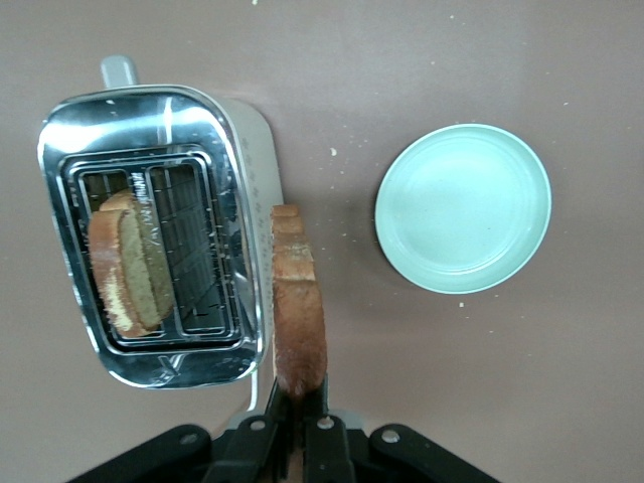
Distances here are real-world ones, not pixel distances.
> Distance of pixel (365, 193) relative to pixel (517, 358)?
12.1 inches
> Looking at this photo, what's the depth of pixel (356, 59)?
16.7 inches
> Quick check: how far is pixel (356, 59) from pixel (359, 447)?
16.1 inches
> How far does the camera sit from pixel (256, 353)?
13.1 inches
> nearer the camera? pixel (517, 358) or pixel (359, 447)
pixel (359, 447)
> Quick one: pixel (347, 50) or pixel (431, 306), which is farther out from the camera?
pixel (431, 306)
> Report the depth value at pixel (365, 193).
18.4 inches
